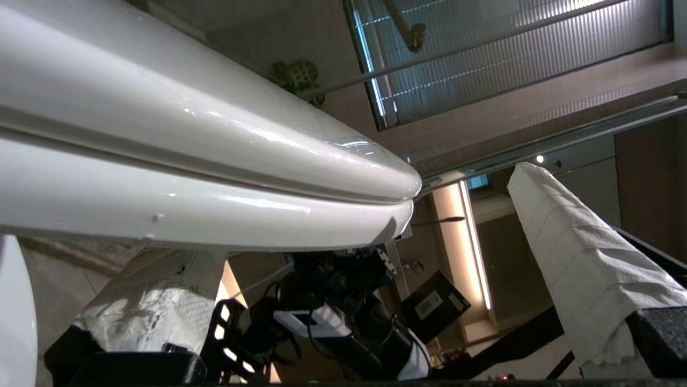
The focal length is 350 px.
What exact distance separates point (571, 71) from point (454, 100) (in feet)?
1.77

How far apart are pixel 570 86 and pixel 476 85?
0.43 meters

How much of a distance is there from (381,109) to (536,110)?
706 millimetres

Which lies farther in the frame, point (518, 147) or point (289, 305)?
point (518, 147)

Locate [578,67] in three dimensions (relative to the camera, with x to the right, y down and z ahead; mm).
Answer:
(1041, -595, 1549)

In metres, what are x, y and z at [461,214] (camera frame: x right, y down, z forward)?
(0.528, 0.064, 1.594)

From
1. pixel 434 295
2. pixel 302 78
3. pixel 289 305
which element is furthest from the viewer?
pixel 302 78

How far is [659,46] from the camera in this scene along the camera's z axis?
153.9cm

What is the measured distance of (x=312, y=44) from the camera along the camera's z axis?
149.0 centimetres

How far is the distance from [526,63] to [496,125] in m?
0.29

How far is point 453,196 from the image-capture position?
5.215 feet

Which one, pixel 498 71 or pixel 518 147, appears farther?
pixel 498 71

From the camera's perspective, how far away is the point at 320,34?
148.4cm

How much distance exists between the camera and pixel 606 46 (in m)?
1.53

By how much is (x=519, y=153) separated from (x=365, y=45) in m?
0.81

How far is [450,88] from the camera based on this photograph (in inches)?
61.19

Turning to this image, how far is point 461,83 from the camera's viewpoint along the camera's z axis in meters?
1.55

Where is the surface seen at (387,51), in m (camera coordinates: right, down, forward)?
(0.178, -0.650, 1.511)

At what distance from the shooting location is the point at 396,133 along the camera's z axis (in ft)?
5.19

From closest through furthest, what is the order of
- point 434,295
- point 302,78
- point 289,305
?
point 289,305 < point 434,295 < point 302,78

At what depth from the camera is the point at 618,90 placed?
1564mm

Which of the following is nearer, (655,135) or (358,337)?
(358,337)

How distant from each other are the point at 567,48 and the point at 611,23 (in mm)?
212
